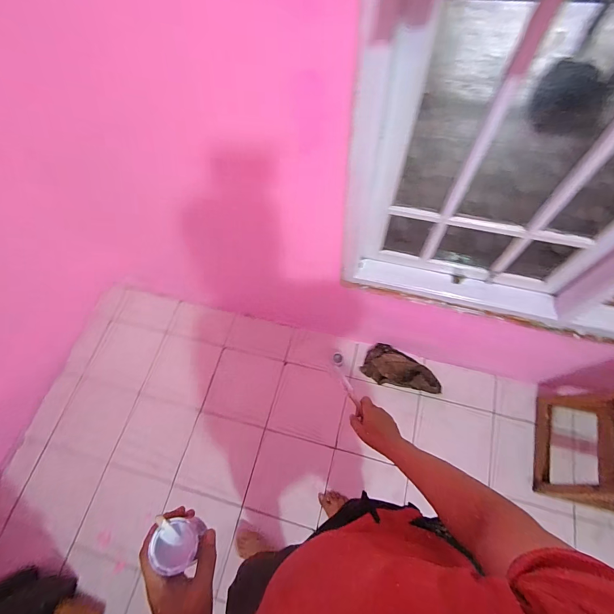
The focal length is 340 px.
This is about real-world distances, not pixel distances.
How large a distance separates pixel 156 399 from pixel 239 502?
61.2cm

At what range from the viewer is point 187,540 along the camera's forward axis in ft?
1.37

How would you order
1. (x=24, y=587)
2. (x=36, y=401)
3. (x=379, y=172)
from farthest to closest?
(x=36, y=401)
(x=24, y=587)
(x=379, y=172)

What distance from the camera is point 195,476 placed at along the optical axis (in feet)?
4.63

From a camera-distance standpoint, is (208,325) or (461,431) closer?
(461,431)

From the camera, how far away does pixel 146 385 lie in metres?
1.62

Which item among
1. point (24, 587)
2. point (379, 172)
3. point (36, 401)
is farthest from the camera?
point (36, 401)

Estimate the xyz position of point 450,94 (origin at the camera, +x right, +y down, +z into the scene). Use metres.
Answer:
(0.743, -1.097, 1.795)

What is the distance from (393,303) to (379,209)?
74.2 centimetres

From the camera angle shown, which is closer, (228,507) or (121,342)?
(228,507)

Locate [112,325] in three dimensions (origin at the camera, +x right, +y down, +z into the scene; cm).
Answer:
(-99.7, 9.7, 173.1)

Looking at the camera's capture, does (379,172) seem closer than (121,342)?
Yes

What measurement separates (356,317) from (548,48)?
1606 mm

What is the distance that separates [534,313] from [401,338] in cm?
59.8

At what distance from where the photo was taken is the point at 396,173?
0.79m

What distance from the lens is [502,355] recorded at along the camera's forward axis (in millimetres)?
1441

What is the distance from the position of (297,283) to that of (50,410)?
128.8cm

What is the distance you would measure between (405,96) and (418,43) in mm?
83

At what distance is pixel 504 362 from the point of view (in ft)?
4.72

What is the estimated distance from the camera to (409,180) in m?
1.57

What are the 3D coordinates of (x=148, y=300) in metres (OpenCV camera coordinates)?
(-0.824, -0.031, 1.757)

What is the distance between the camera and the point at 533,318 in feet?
3.43

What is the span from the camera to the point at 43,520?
141.7 cm
